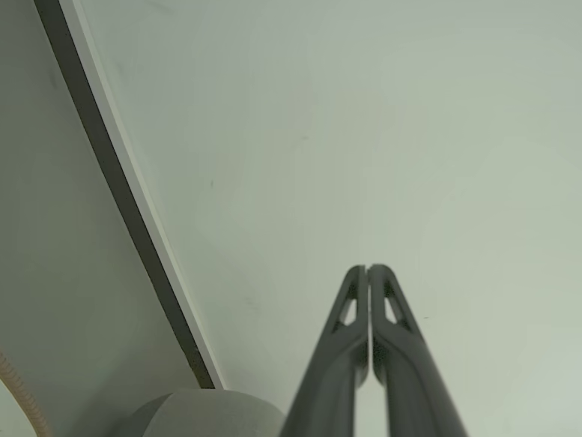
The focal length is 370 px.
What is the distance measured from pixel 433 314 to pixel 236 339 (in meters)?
0.474

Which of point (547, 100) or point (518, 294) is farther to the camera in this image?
point (518, 294)

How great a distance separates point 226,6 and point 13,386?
543 millimetres

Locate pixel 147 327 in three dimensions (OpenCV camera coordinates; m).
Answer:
(-0.307, 0.239, 0.837)

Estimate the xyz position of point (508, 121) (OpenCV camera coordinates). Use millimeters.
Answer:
(349, -160, 550)

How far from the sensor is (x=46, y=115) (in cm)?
64.4

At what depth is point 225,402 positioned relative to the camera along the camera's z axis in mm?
691

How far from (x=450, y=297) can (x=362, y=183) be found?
0.318 metres

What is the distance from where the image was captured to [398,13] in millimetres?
526

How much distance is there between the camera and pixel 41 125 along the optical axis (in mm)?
635

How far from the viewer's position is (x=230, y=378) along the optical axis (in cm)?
98.1

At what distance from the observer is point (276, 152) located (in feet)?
2.181

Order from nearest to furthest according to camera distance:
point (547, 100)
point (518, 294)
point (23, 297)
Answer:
point (547, 100) → point (23, 297) → point (518, 294)

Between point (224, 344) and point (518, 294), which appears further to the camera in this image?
point (224, 344)

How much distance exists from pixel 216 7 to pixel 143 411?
0.717m

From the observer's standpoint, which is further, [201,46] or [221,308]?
[221,308]

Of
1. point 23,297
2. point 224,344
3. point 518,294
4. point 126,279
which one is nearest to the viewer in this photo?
point 23,297

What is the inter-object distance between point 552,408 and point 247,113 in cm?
102.0

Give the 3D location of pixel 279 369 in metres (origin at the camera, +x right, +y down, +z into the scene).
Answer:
(-0.029, 0.385, 0.925)

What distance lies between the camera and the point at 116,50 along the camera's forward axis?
64.6 cm

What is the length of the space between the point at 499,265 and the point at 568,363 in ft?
1.151

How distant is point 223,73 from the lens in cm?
62.4

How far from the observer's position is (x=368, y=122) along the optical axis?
0.605 metres
